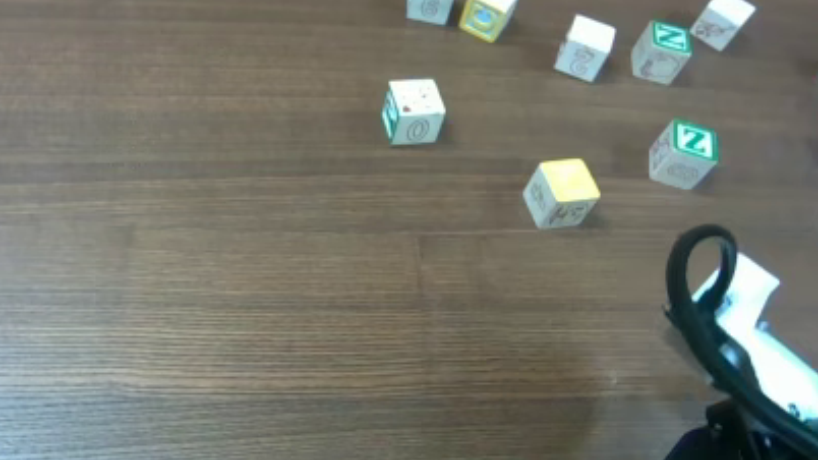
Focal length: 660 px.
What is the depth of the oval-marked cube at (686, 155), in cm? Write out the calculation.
True size ≈ 4.2 cm
Edge pixels: (651, 145), (715, 164)
Apparent size = √((715 - 651)² + (164 - 145)²) = 67 px
Depth = focal length × true size / apparent size = 660 × 4.2 / 67 = 41.4 cm
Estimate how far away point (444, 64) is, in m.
0.47
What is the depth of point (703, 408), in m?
0.36
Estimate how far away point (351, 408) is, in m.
0.34
